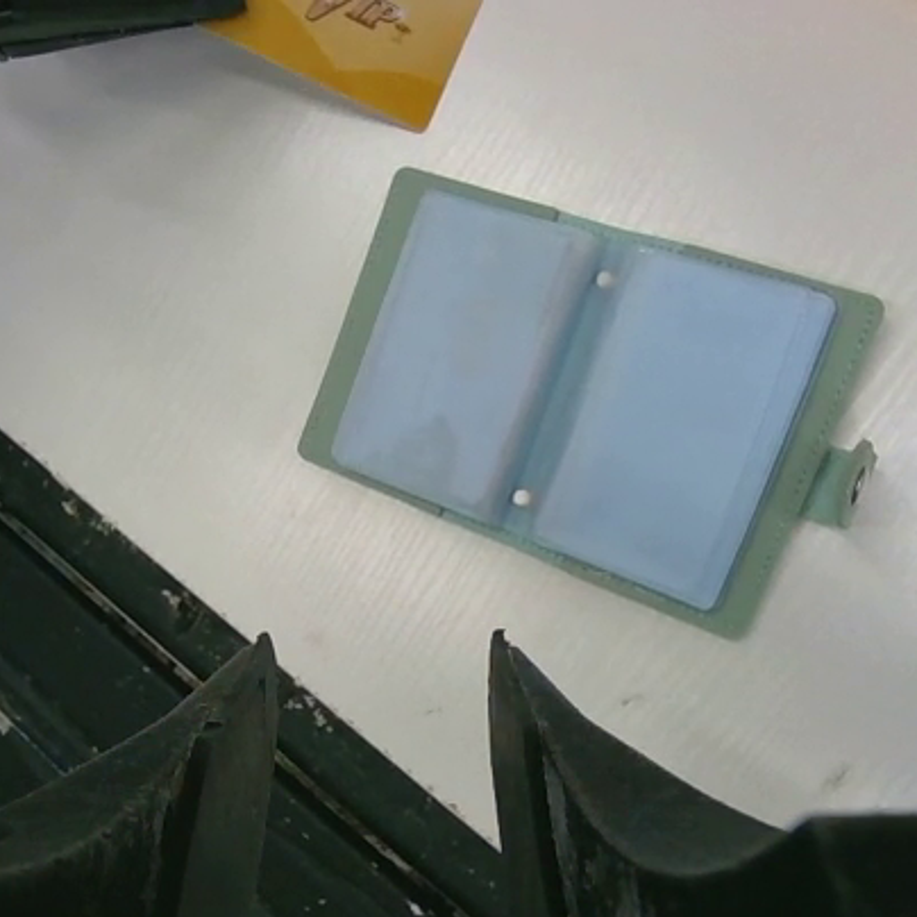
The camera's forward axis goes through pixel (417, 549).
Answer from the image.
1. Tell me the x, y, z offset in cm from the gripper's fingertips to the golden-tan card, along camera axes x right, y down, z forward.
(-0.3, -18.8, 15.3)
